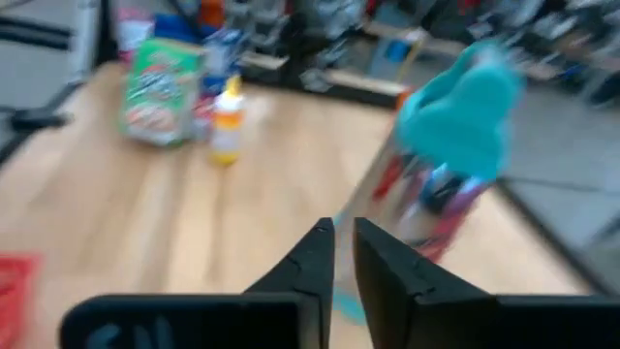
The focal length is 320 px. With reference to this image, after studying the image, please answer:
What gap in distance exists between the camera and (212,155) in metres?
0.427

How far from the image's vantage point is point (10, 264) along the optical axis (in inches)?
8.14

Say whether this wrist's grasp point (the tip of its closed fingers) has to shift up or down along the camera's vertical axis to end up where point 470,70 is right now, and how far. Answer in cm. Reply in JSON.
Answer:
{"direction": "up", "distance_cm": 8.4}

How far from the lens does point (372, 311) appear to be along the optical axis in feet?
0.273

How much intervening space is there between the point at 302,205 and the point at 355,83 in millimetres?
480

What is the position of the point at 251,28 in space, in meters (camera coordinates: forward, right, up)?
(2.180, -0.421, 1.032)

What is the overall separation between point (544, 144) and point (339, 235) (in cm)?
408.5

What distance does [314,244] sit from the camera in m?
0.081

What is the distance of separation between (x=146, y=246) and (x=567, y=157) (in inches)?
164.99

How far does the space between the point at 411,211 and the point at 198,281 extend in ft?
0.661

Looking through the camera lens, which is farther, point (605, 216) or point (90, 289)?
point (605, 216)

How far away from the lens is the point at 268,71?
68.7cm

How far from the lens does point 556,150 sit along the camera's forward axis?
11.150ft

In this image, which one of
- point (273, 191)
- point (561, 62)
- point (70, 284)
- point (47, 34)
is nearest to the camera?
point (70, 284)

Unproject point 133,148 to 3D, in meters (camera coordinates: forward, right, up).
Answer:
(0.410, -0.235, 0.036)

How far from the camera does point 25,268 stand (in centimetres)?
20.6

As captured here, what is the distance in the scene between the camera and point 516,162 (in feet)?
9.428

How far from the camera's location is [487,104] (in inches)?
7.52

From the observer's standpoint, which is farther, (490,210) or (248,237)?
(490,210)

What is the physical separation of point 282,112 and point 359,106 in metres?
0.216

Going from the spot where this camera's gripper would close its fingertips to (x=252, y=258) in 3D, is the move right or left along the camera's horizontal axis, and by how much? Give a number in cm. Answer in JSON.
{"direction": "left", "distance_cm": 7.2}

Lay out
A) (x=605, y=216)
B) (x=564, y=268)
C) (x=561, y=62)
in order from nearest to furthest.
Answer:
1. (x=564, y=268)
2. (x=605, y=216)
3. (x=561, y=62)

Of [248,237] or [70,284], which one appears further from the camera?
[248,237]

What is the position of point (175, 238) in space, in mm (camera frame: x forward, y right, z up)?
(320, -139, -64)

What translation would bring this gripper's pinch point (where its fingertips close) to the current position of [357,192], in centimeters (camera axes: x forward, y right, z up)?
(17.8, 3.2, 0.4)

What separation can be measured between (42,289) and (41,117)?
258 millimetres

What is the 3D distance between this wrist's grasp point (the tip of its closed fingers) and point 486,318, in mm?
73
